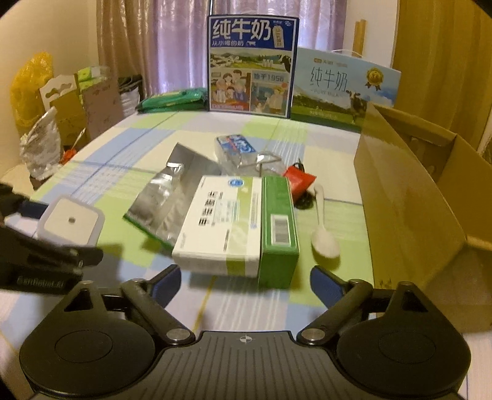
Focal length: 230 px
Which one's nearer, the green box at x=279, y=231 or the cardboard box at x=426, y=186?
The cardboard box
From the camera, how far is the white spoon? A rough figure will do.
Approximately 25 centimeters
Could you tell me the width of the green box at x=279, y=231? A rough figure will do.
Approximately 3 centimeters
